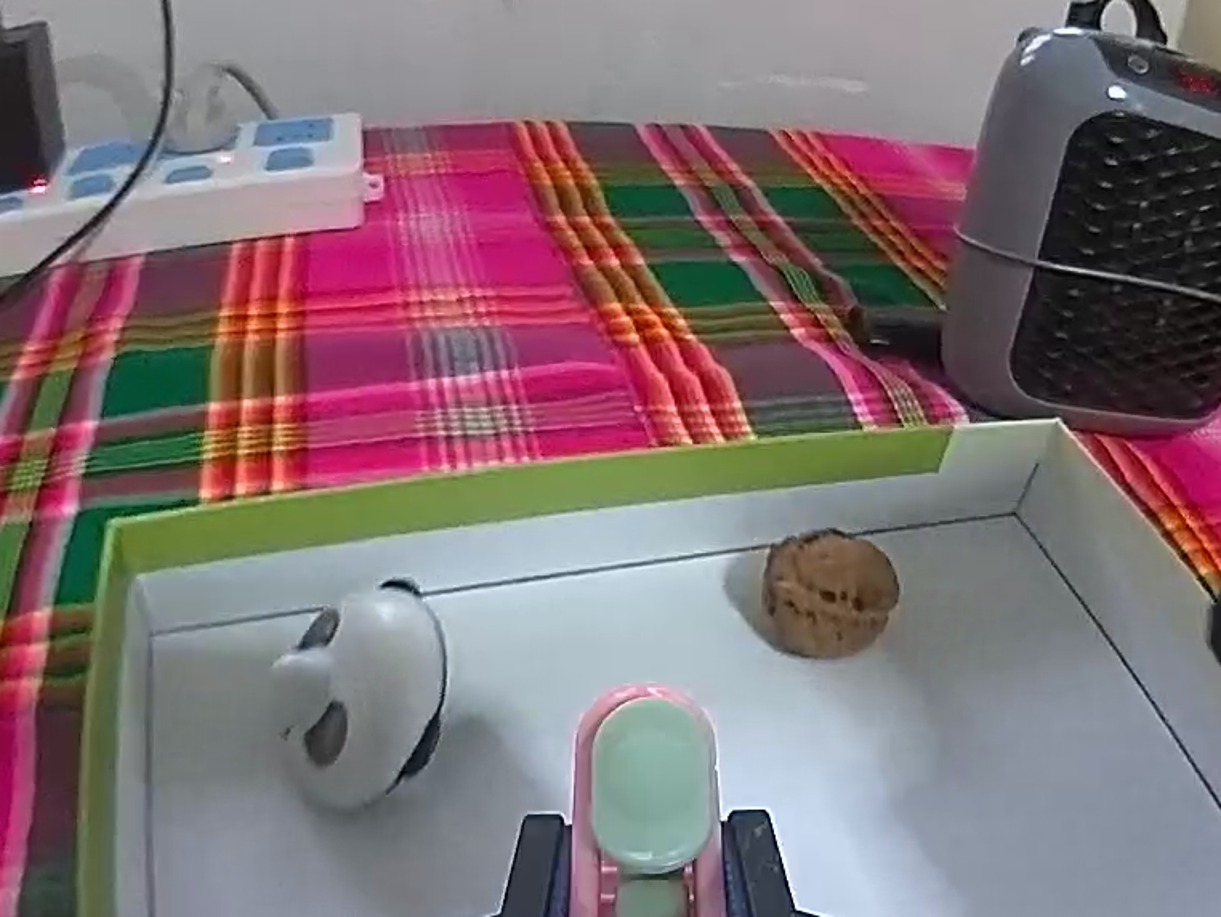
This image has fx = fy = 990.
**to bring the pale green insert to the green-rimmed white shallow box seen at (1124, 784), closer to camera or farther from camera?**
Farther

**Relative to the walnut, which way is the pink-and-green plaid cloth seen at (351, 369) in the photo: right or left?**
Left

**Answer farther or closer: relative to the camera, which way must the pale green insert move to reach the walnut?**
Farther

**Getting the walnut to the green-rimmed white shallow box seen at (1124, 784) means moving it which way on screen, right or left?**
Right

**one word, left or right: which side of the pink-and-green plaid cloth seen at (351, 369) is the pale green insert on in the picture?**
Right

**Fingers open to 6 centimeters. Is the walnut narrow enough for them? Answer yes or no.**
Yes

